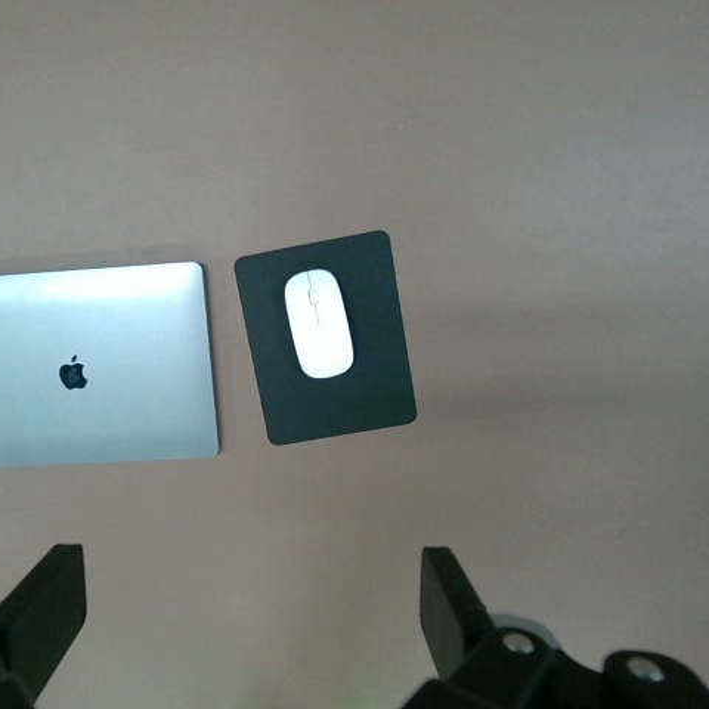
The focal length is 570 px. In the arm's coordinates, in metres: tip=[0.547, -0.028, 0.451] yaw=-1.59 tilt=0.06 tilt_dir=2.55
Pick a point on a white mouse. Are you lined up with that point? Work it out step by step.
White mouse: pixel (310, 294)
Going straight down, the gripper lands at: (293, 359)
Error right in the image ≈ 0.021 m
Error up in the image ≈ 0.069 m
Image right, in the arm's axes = (cos(yaw), sin(yaw)) = (cos(-1.59), sin(-1.59)) = (-0.019, -1.000)
Image up, in the arm's axes = (-sin(yaw), cos(yaw)) = (1.000, -0.019)
Move = error right * image right + error up * image up = 0.021 * (-0.019, -1.000) + 0.069 * (1.000, -0.019) = (0.069, -0.022) m
Target = tip + move = (0.547, -0.028) + (0.069, -0.022) = (0.616, -0.050) m
Distance to move = sqrt(0.069^2 + (-0.022)^2) = 0.072 m
Lined up (within 0.02 m)? 0.072 >= 0.02, so no
